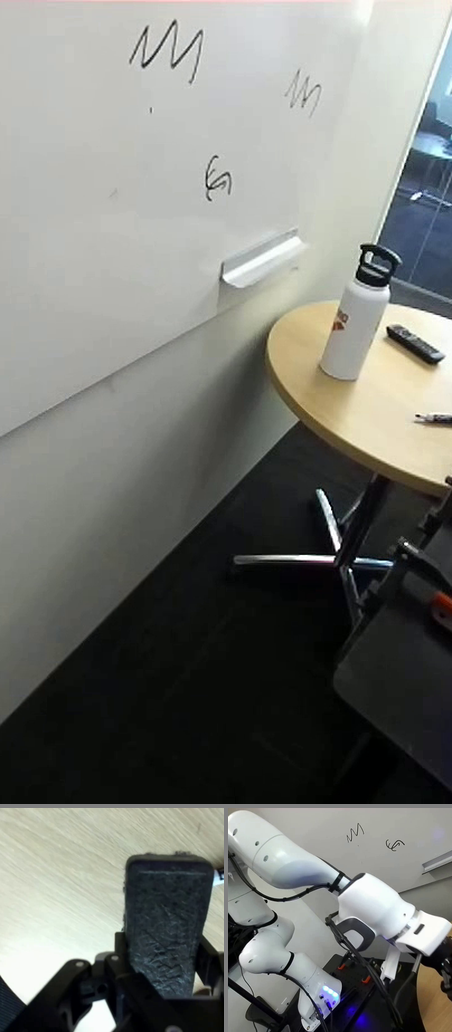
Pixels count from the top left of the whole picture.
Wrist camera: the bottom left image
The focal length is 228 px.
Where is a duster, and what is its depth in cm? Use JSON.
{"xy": [166, 923], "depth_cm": 13.7}
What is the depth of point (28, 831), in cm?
25.4
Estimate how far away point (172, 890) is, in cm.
12.8
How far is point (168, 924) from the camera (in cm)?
13.8
